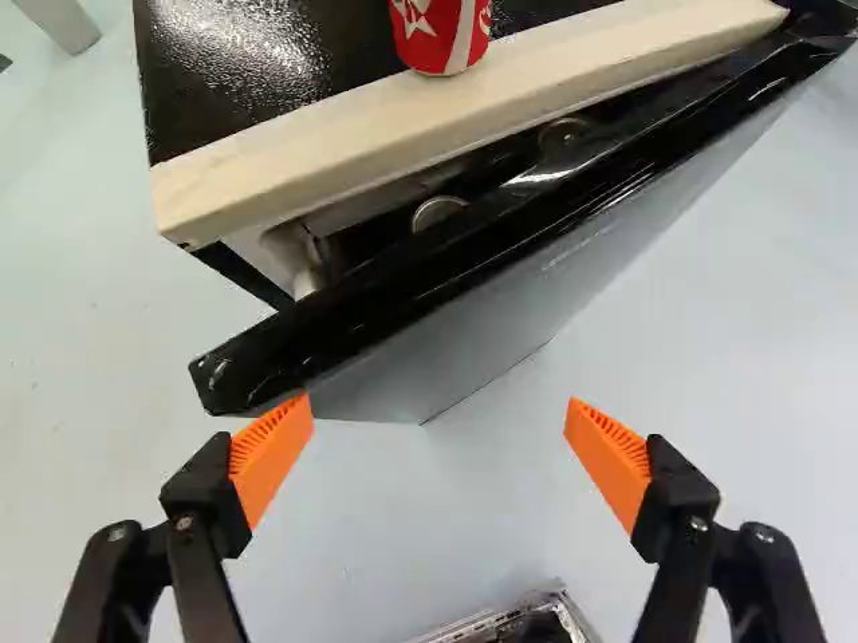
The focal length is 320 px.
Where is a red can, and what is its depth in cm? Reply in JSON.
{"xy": [443, 36], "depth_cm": 17.4}
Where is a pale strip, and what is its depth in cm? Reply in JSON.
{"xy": [341, 146], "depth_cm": 19.0}
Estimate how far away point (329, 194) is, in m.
0.204
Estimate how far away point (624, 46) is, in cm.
19.6
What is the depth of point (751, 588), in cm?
9.4
